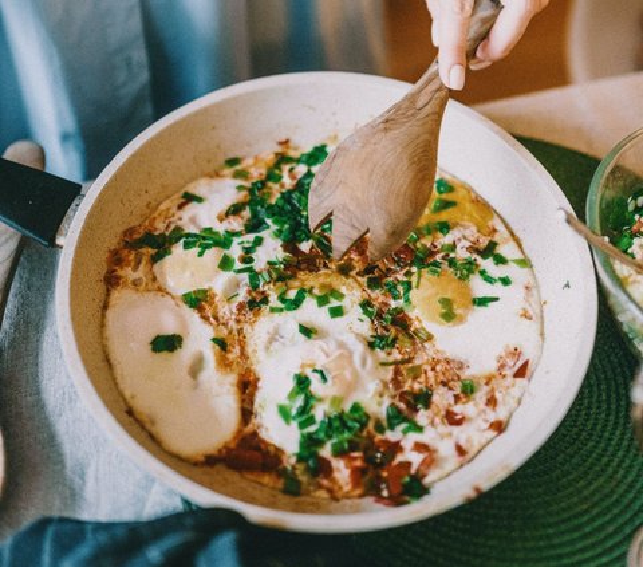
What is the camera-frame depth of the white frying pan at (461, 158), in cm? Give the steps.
Edges: (54, 300), (598, 300)
Physical size parallel to the image plane ≈ 31.9 cm
Size in pixels = 598 − 54 = 544 px
Focal length ≈ 850 px
Depth = focal length × physical size / size in pixels = 850 × 31.9 / 544 = 49.8 cm
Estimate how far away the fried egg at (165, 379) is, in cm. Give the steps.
Edges: (117, 288), (203, 458)
Physical size parallel to the image plane ≈ 10.6 cm
Size in pixels = √((203 − 117)² + (458 − 288)²) = 191 px
Depth = focal length × physical size / size in pixels = 850 × 10.6 / 191 = 47.2 cm
